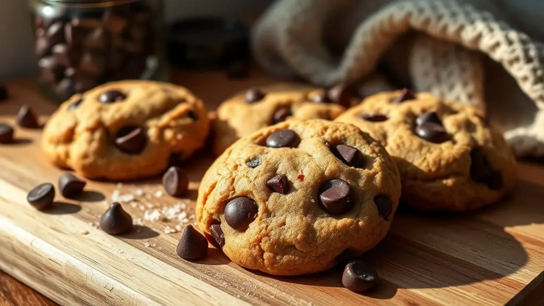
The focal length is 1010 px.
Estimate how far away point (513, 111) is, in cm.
43.6
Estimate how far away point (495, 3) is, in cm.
44.5
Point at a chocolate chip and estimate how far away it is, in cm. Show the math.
Pixel: (484, 171)
Edges: (470, 151), (497, 189)
Span in pixels = √((497 − 470)² + (189 − 151)²) = 47 px
Actual span ≈ 1.7 cm
Depth = focal length × actual span / span in pixels = 1010 × 1.7 / 47 = 36.5 cm
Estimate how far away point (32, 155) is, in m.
0.413
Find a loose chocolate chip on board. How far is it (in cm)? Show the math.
Pixel: (359, 276)
Edges: (342, 274), (377, 278)
Span in pixels = √((377 − 342)² + (278 − 274)²) = 35 px
Actual span ≈ 1.1 cm
Depth = focal length × actual span / span in pixels = 1010 × 1.1 / 35 = 31.7 cm
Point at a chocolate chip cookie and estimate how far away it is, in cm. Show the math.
Pixel: (299, 197)
Edges: (196, 215), (398, 178)
Span in pixels = √((398 − 196)² + (215 − 178)²) = 205 px
Actual span ≈ 6.9 cm
Depth = focal length × actual span / span in pixels = 1010 × 6.9 / 205 = 34.0 cm
